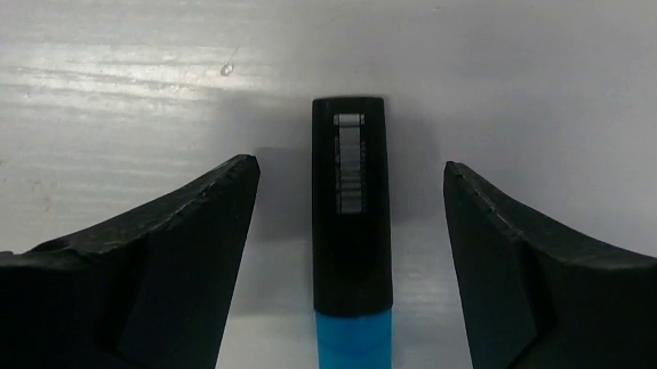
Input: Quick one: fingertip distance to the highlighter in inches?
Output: 0.6
